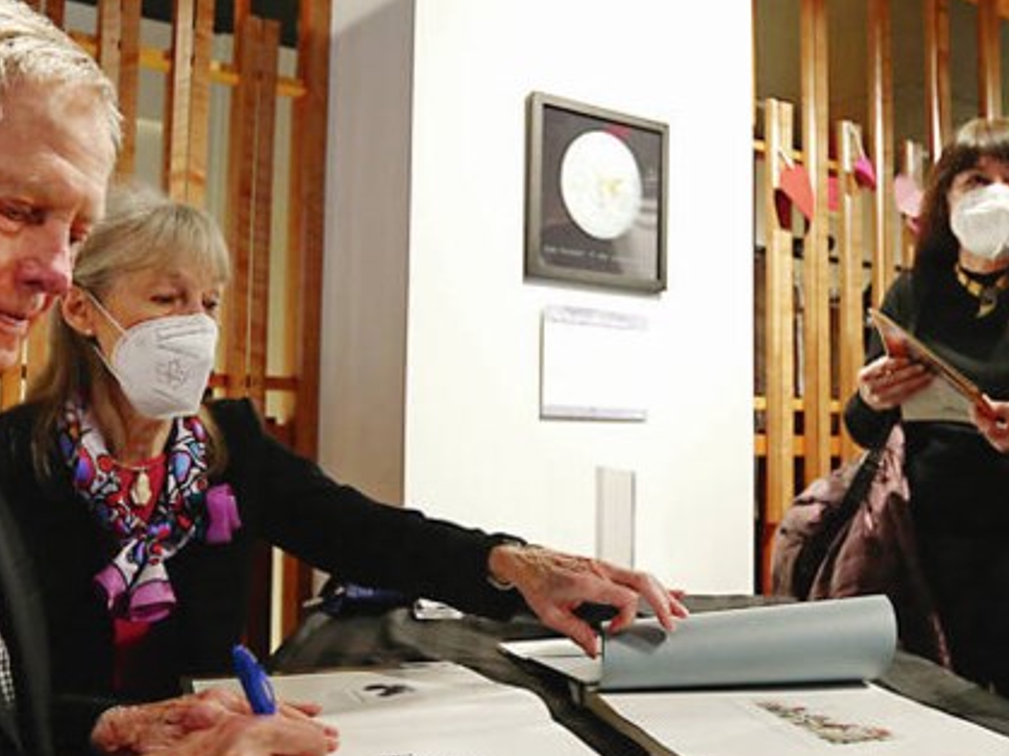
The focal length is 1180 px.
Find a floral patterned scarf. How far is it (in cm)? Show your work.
Location: (148, 514)
Opposite edges: (80, 400), (174, 605)
Size in pixels = sqrt((174 - 80)^2 + (605 - 400)^2) = 226 px
Real size: about 30.0 cm
Distance = focal length * real size / size in pixels = 1180 * 30.0 / 226 = 156.6 cm
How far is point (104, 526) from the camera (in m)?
1.56
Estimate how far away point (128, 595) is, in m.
1.56
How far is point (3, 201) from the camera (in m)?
0.92
